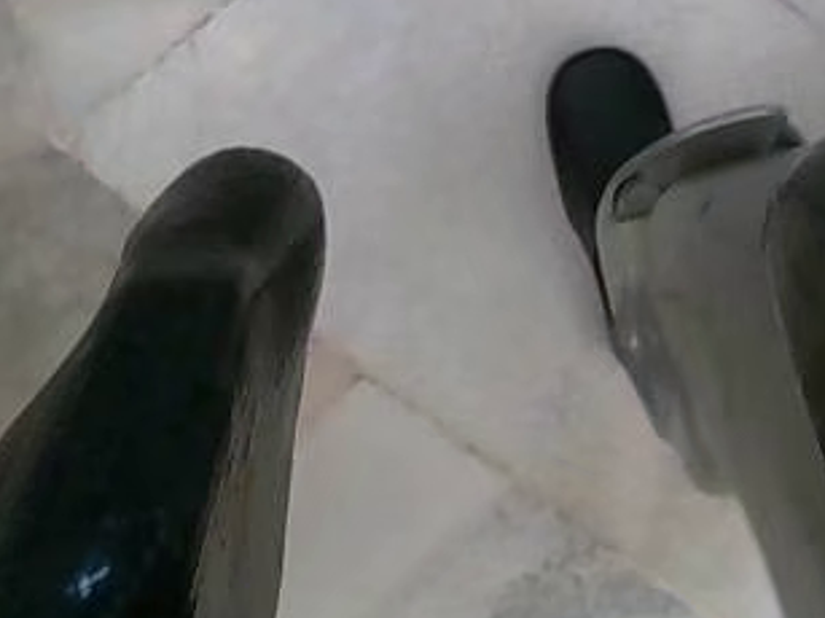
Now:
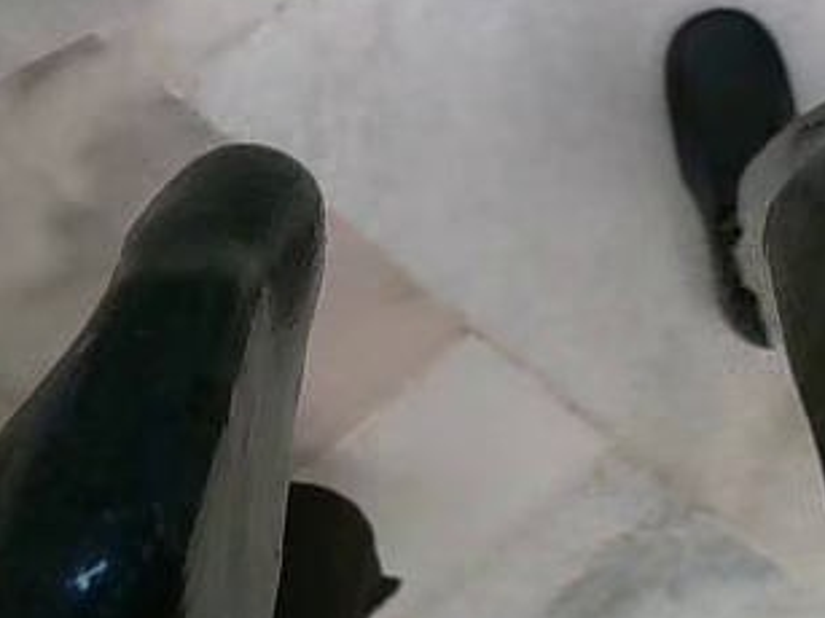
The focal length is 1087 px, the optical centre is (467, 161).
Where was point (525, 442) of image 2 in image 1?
[423, 486]
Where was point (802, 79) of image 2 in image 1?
[681, 115]
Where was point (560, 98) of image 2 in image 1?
[444, 139]
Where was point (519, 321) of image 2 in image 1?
[413, 364]
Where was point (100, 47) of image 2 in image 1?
out of view
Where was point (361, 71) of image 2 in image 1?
[245, 118]
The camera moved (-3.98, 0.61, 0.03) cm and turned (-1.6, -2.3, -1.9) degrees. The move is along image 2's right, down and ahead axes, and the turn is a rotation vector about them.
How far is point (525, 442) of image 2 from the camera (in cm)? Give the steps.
In image 1: (423, 486)
Lens distortion: small
Corrected for the turn = (423, 486) rotated by (1.6, 2.3, 1.9) degrees = (457, 452)
Disparity in x = 457 - 525 = -68 px
Pixels from centre = 457 - 467 = -10 px
Depth = (focal length · move right - pixels from centre · move ahead) / disparity = (1087 · (-3.98) - (-10) · 0.03) / (-68) = (-4326.26 - (-0.3)) / (-68) = -4325.96 / (-68) = 63.6 cm
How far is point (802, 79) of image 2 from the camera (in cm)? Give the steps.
In image 1: (681, 115)
Lens distortion: small
Corrected for the turn = (681, 115) rotated by (1.6, 2.3, 1.9) degrees = (729, 92)
Disparity in x = 729 - 802 = -73 px
Pixels from centre = 729 - 467 = 262 px
Depth = (focal length · move right - pixels from centre · move ahead) / disparity = (1087 · (-3.98) - 262 · 0.03) / (-73) = (-4326.26 - 7.86) / (-73) = -4334.12 / (-73) = 59.4 cm
